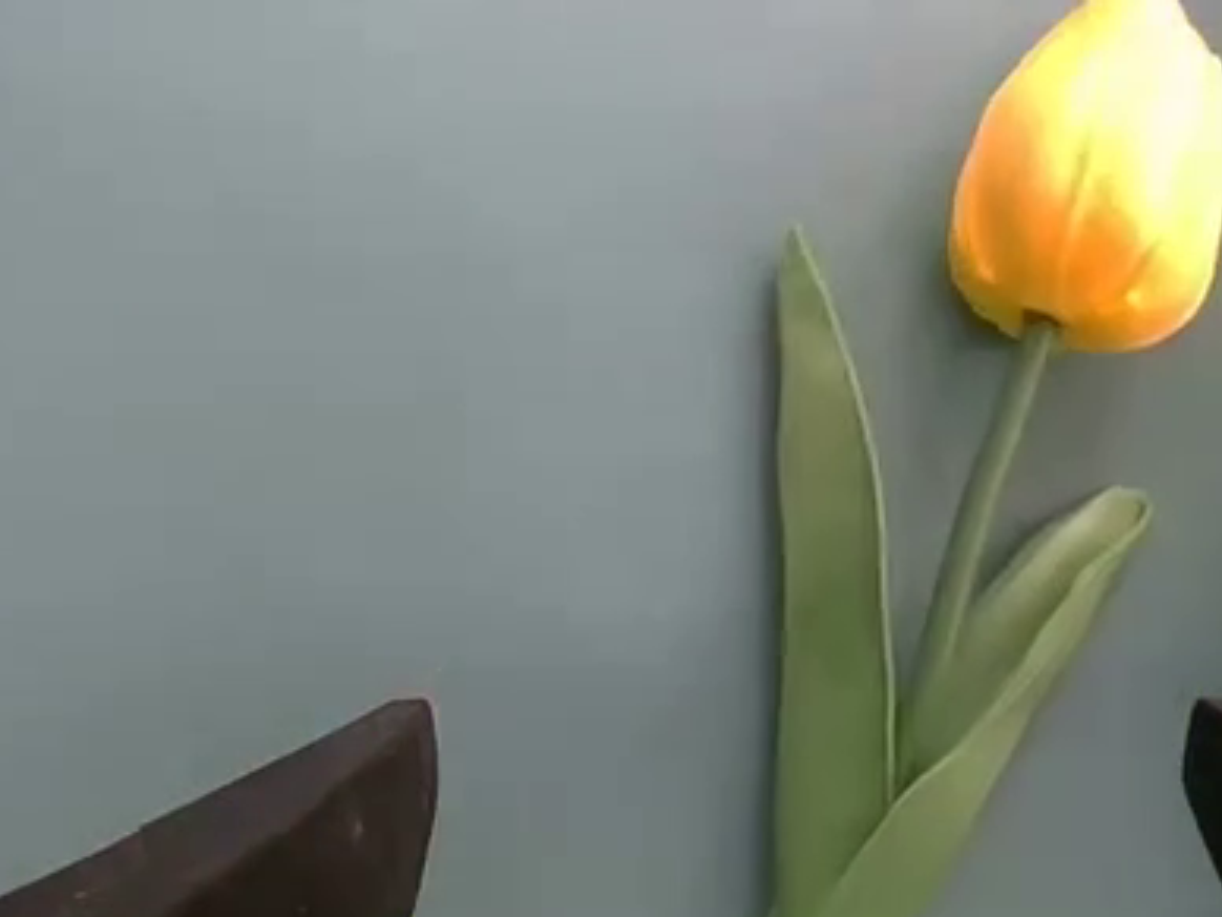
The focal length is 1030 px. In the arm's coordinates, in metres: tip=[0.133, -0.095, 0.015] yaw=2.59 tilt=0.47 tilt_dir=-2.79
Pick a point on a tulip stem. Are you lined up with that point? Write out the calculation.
Tulip stem: pixel (1044, 335)
Going straight down, the gripper lands at: (729, 699)
Gap right in the picture ~ 0.048 m
Gap up in the picture ~ 0.054 m
Picture right, in the arm's axes = (cos(yaw), sin(yaw)) = (cos(2.59), sin(2.59)) = (-0.852, 0.524)
Picture up, in the arm's axes = (-sin(yaw), cos(yaw)) = (-0.524, -0.852)
Move = gap right * picture right + gap up * picture up = 0.048 * (-0.852, 0.524) + 0.054 * (-0.524, -0.852) = (-0.069, -0.021) m
Target = tip + move = (0.133, -0.095) + (-0.069, -0.021) = (0.064, -0.116) m
Distance to move = sqrt((-0.069)**2 + (-0.021)**2) = 0.072 m
Lined up (within 0.02 m)? 0.072 >= 0.02, so no
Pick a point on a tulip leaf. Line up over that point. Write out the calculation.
Tulip leaf: pixel (833, 738)
Going straight down, the gripper lands at: (729, 699)
Gap right in the picture ~ 0.014 m
Gap up in the picture ~ -0.006 m
Picture right, in the arm's axes = (cos(yaw), sin(yaw)) = (cos(2.59), sin(2.59)) = (-0.852, 0.524)
Picture up, in the arm's axes = (-sin(yaw), cos(yaw)) = (-0.524, -0.852)
Move = gap right * picture right + gap up * picture up = 0.014 * (-0.852, 0.524) + (-0.006) * (-0.524, -0.852) = (-0.009, 0.012) m
Target = tip + move = (0.133, -0.095) + (-0.009, 0.012) = (0.124, -0.083) m
Distance to move = sqrt((-0.009)**2 + 0.012**2) = 0.015 m
Lined up before moving (within 0.02 m)? 0.015 < 0.02, so yes
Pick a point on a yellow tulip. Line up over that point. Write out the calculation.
Yellow tulip: pixel (1091, 187)
Going straight down, the gripper lands at: (729, 699)
Gap right in the picture ~ 0.044 m
Gap up in the picture ~ 0.071 m
Picture right, in the arm's axes = (cos(yaw), sin(yaw)) = (cos(2.59), sin(2.59)) = (-0.852, 0.524)
Picture up, in the arm's axes = (-sin(yaw), cos(yaw)) = (-0.524, -0.852)
Move = gap right * picture right + gap up * picture up = 0.044 * (-0.852, 0.524) + 0.071 * (-0.524, -0.852) = (-0.075, -0.037) m
Target = tip + move = (0.133, -0.095) + (-0.075, -0.037) = (0.058, -0.132) m
Distance to move = sqrt((-0.075)**2 + (-0.037)**2) = 0.084 m
Lined up before moving (within 0.02 m)? 0.084 >= 0.02, so no
